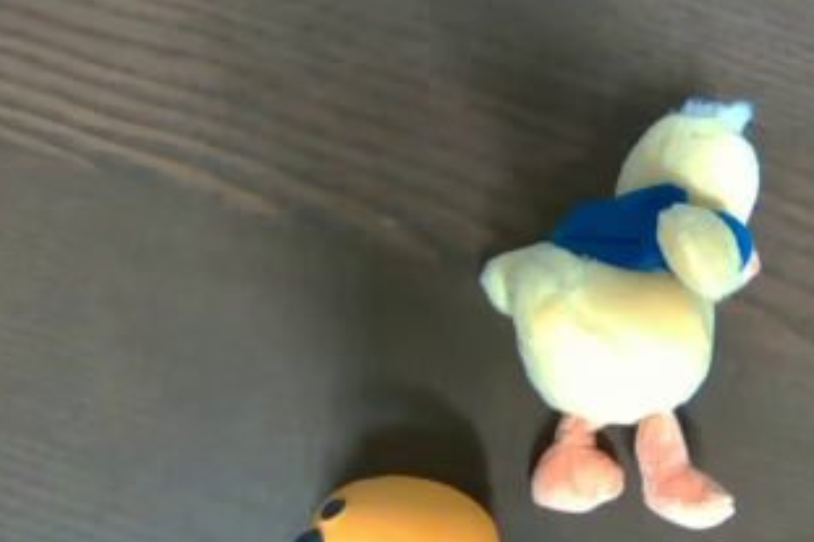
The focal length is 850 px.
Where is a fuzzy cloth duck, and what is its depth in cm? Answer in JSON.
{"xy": [605, 291], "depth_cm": 26.3}
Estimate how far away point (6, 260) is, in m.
0.315
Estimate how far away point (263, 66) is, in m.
0.337
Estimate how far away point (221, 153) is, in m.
0.329
